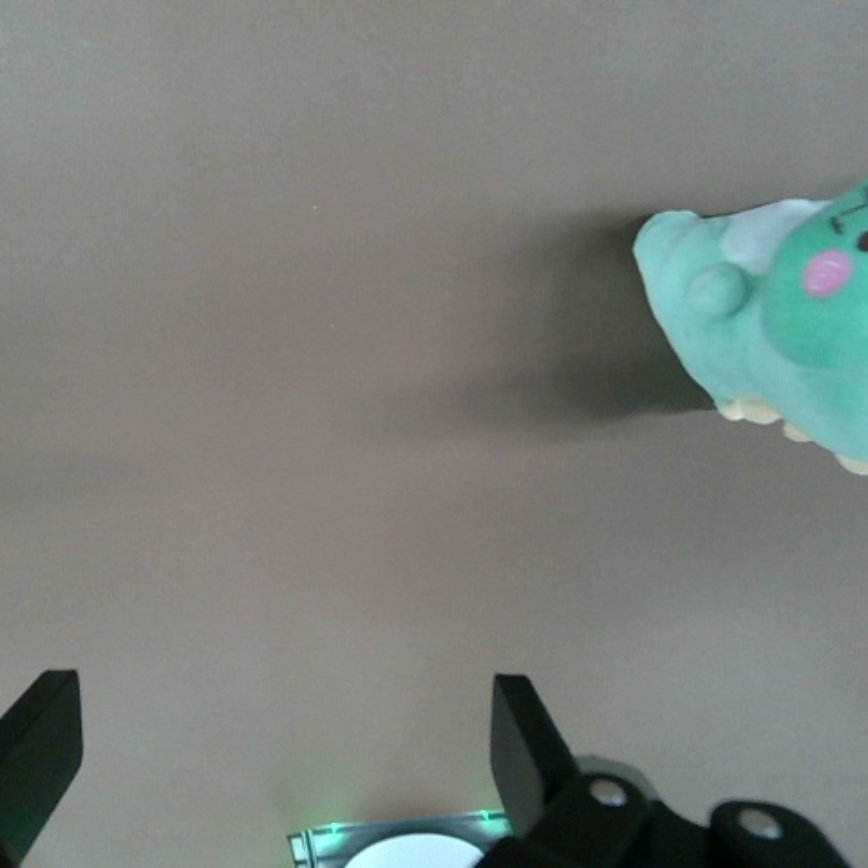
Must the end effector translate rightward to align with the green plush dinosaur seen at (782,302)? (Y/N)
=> Y
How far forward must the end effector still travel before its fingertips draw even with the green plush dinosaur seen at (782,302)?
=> I'd say 140 mm.
